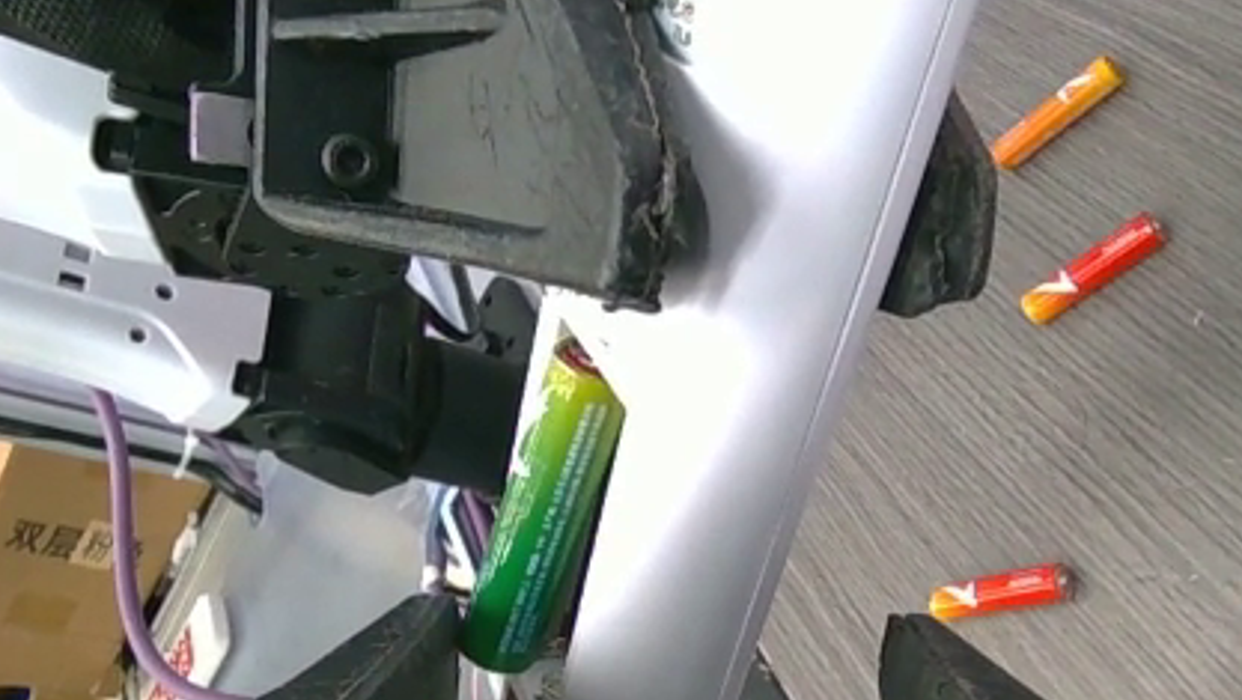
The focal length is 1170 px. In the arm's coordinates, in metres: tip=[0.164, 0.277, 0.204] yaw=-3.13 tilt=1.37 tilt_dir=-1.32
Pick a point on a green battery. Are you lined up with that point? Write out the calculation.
Green battery: pixel (528, 573)
Spot straight below the gripper: (667, 625)
Error right in the picture ~ 0.004 m
Error up in the picture ~ 0.001 m
Picture right, in the arm's axes = (cos(yaw), sin(yaw)) = (cos(-3.13), sin(-3.13)) = (-1.000, -0.012)
Picture up, in the arm's axes = (-sin(yaw), cos(yaw)) = (0.012, -1.000)
Move = error right * picture right + error up * picture up = 0.004 * (-1.000, -0.012) + 0.001 * (0.012, -1.000) = (-0.004, -0.001) m
New position = tip + move = (0.164, 0.277) + (-0.004, -0.001) = (0.160, 0.276) m
Distance to move = sqrt((-0.004)**2 + (-0.001)**2) = 0.004 m
Lined up (within 0.02 m)? 0.004 < 0.02, so yes
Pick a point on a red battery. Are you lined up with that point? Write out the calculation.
Red battery: pixel (1026, 588)
Spot straight below the gripper: (667, 625)
Error right in the picture ~ -0.061 m, after correcting for the viewing angle (in raw pixels, the point is right of the landing spot)
Error up in the picture ~ 0.055 m
Picture right, in the arm's axes = (cos(yaw), sin(yaw)) = (cos(-3.13), sin(-3.13)) = (-1.000, -0.012)
Picture up, in the arm's axes = (-sin(yaw), cos(yaw)) = (0.012, -1.000)
Move = error right * picture right + error up * picture up = -0.061 * (-1.000, -0.012) + 0.055 * (0.012, -1.000) = (0.062, -0.054) m
New position = tip + move = (0.164, 0.277) + (0.062, -0.054) = (0.226, 0.223) m
Distance to move = sqrt(0.062**2 + (-0.054)**2) = 0.082 m
Lined up (within 0.02 m)? 0.082 >= 0.02, so no
